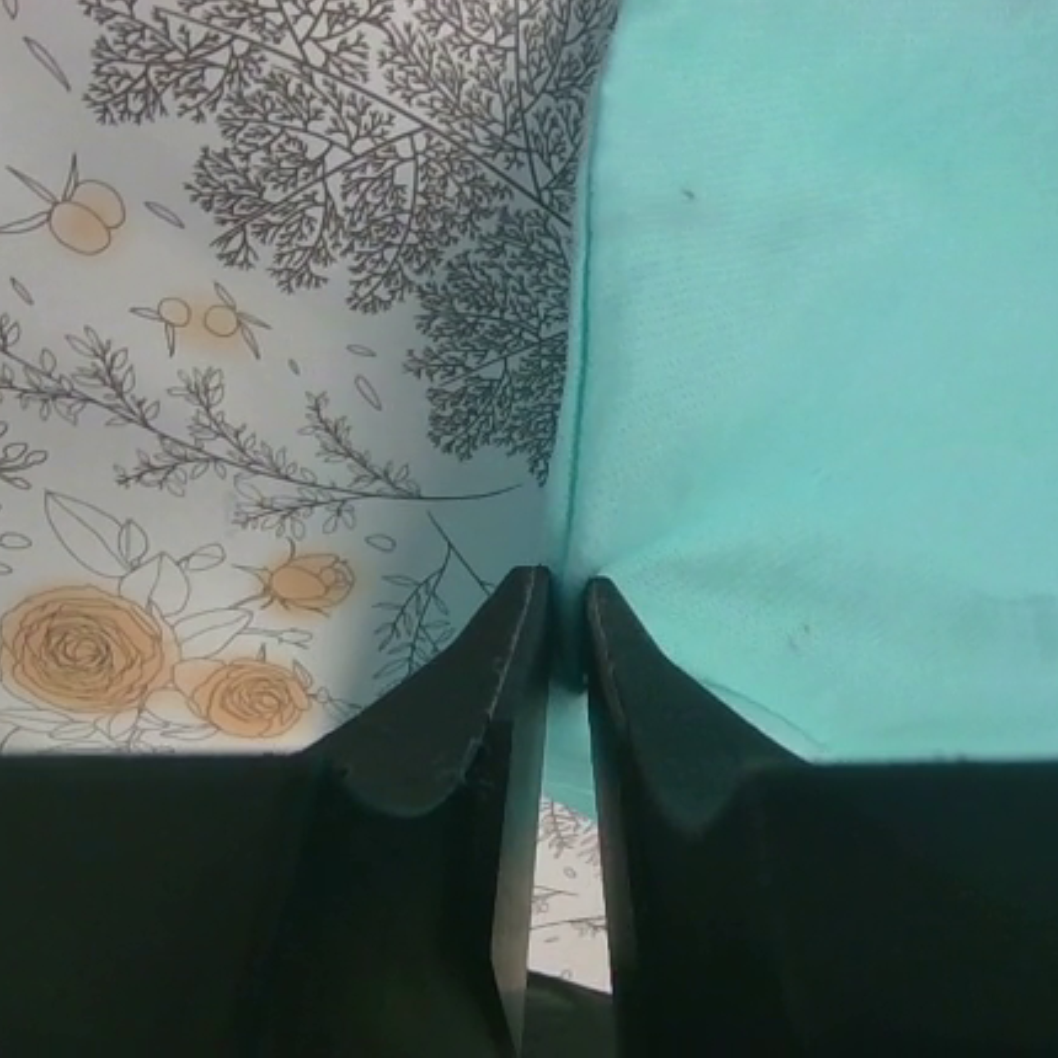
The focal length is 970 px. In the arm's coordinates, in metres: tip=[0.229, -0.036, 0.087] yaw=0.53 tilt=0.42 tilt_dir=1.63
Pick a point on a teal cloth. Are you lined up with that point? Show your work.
Teal cloth: at (968, 431)
Going straight down, the gripper lands at: (497, 395)
Gap right in the picture ≈ 0.113 m
Gap up in the picture ≈ -0.016 m
Picture right, in the arm's axes = (cos(yaw), sin(yaw)) = (cos(0.53), sin(0.53)) = (0.863, 0.506)
Picture up, in the arm's axes = (-sin(yaw), cos(yaw)) = (-0.506, 0.863)
Move = gap right × picture right + gap up × picture up = 0.113 × (0.863, 0.506) + (-0.016) × (-0.506, 0.863) = (0.106, 0.043) m
New position = tip + move = (0.229, -0.036) + (0.106, 0.043) = (0.335, 0.007) m
Distance to move = √(0.106² + 0.043²) = 0.114 m
Lined up (within 0.02 m)? 0.114 ≥ 0.02, so no
